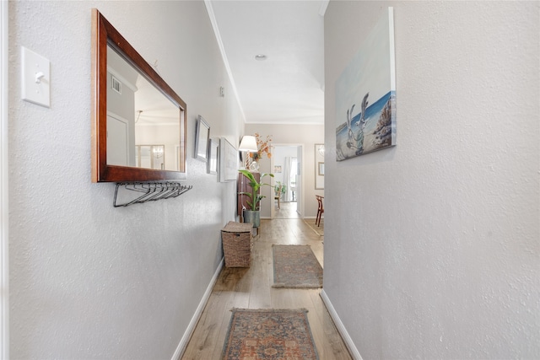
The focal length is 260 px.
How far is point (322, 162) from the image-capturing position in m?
6.81

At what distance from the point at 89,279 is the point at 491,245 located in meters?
1.10

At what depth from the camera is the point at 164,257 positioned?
131 centimetres

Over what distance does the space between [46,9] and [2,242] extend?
0.54 m

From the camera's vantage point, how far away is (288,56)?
10.5 ft

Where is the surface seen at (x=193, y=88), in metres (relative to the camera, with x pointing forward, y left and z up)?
(1.88, 0.56, 0.66)

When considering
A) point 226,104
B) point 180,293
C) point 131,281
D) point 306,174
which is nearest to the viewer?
point 131,281

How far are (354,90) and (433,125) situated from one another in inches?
29.1

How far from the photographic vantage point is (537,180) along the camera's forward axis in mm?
532

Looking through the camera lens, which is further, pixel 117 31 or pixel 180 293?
pixel 180 293

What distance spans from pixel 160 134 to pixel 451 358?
4.52 feet

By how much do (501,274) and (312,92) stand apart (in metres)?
4.25

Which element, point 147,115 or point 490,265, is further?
point 147,115

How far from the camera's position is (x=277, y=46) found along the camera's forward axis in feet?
9.70

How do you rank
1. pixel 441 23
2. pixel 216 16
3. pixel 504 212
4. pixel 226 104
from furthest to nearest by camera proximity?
pixel 226 104 > pixel 216 16 > pixel 441 23 > pixel 504 212

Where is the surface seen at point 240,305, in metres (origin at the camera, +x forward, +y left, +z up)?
(2.17, 0.24, -1.06)

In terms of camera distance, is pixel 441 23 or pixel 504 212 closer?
pixel 504 212

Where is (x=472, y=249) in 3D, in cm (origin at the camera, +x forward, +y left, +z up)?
(70, -55, -19)

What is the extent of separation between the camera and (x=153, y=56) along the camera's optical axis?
3.92 ft

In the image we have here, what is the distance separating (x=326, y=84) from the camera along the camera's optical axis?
2291 mm

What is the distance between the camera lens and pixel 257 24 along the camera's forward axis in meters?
2.53

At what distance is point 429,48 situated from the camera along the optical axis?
0.87 metres

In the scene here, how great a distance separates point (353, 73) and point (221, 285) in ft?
7.20
